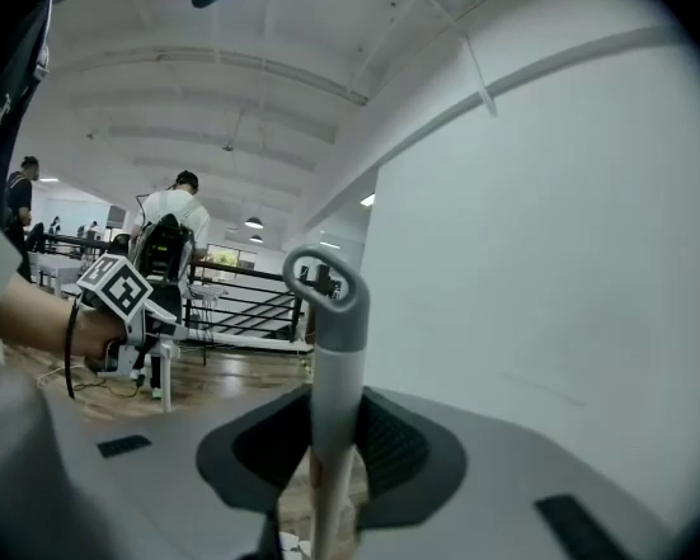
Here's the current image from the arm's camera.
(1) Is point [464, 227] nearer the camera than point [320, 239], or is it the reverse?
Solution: point [464, 227]
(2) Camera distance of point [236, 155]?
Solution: 3.53 meters
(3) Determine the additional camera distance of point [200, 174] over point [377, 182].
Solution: 2.56 meters
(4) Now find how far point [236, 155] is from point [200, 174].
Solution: 1.68 meters
